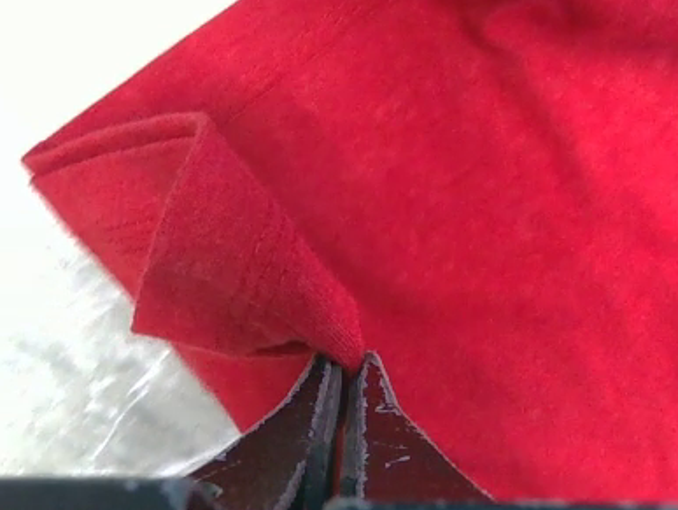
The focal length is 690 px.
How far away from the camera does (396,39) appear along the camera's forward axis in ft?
0.665

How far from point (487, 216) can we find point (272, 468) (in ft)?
0.518

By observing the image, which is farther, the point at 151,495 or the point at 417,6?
the point at 417,6

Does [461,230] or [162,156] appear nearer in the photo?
[162,156]

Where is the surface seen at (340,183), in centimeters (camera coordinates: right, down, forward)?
(0.1, -2.2, 21.0)

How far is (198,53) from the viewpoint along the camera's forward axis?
7.47 inches

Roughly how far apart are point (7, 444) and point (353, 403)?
5.61 inches

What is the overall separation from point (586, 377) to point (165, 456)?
0.154 meters

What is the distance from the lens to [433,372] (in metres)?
0.235

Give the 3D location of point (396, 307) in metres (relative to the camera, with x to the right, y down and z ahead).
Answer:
(0.019, 0.017, 0.226)

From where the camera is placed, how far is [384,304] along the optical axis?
0.735 ft

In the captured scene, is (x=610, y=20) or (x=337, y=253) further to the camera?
(x=337, y=253)

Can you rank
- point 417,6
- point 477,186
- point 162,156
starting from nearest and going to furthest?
point 162,156 < point 417,6 < point 477,186

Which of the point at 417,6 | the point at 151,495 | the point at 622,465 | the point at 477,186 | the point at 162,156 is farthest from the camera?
the point at 622,465

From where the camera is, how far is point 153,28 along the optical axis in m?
0.186

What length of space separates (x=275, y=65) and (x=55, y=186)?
0.224 feet

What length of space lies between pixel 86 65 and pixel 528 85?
0.423ft

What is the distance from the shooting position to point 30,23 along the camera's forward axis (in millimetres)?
179

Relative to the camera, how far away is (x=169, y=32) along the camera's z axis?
0.615ft

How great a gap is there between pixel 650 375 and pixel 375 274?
0.125m

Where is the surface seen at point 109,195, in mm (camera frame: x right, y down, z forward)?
(-60, -15, 184)

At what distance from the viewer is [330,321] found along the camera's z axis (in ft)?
0.495

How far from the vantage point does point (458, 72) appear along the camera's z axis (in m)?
0.209
